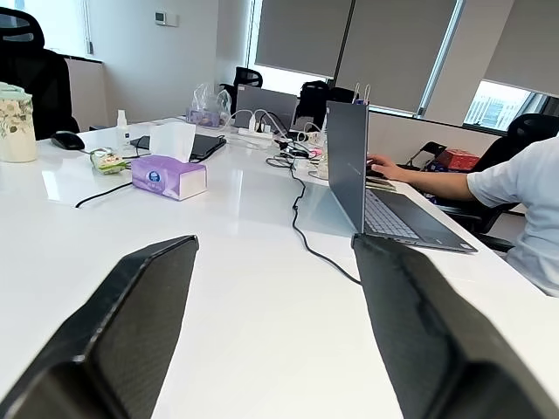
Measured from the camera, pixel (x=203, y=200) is 56.4cm away.
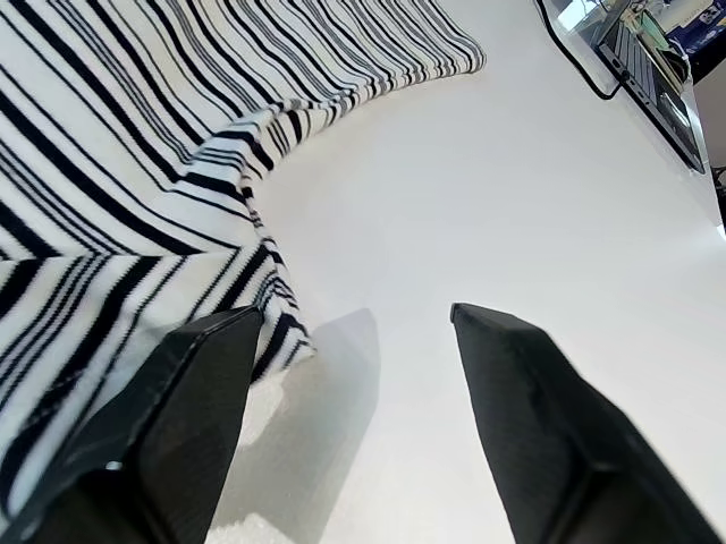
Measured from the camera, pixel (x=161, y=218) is 11.1cm away.
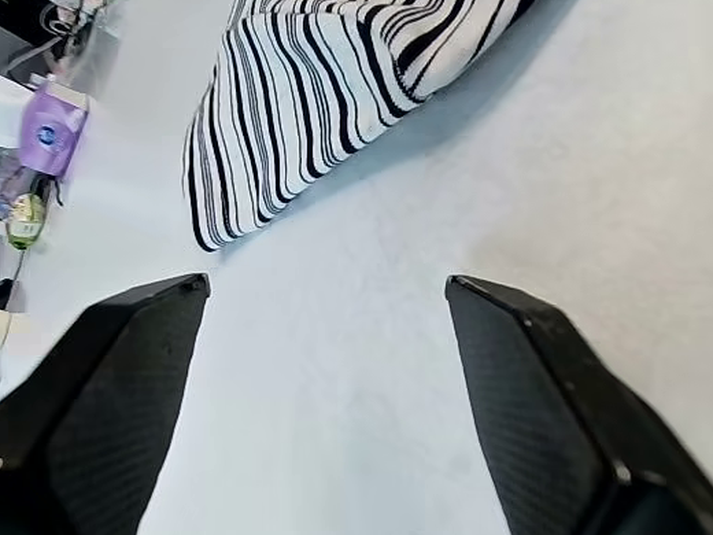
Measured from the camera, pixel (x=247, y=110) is 21.6cm away.
